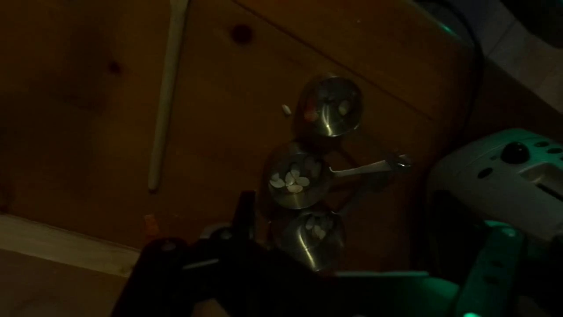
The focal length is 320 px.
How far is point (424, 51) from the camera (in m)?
0.34
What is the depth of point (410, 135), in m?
0.38
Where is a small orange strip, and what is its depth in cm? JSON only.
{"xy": [151, 226], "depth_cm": 38.0}
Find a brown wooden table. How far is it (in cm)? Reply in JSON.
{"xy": [215, 132], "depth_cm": 34.2}
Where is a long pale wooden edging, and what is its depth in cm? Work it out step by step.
Pixel: (65, 248)
Opposite edges: (62, 263), (70, 231)
Span in pixels = sqrt((70 - 62)**2 + (263 - 231)**2) = 33 px
Real span ~ 3.7 cm
Distance from the camera = focal length * real span / span in pixels = 320 * 3.7 / 33 = 35.9 cm
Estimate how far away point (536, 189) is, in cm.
29.0
